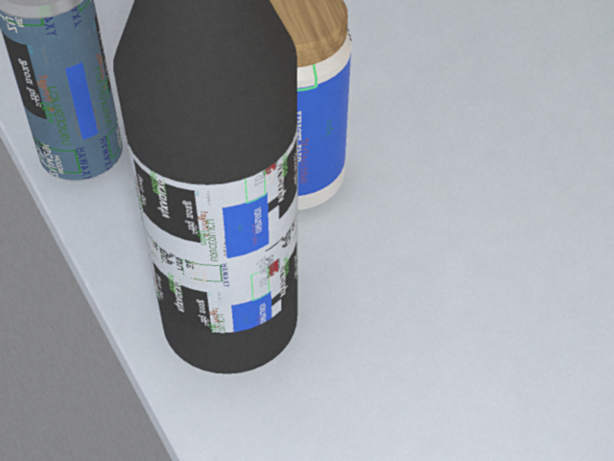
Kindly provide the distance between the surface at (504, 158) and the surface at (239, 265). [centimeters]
24.4 cm
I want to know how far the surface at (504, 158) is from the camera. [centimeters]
61.9 cm
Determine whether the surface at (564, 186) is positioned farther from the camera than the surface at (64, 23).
yes
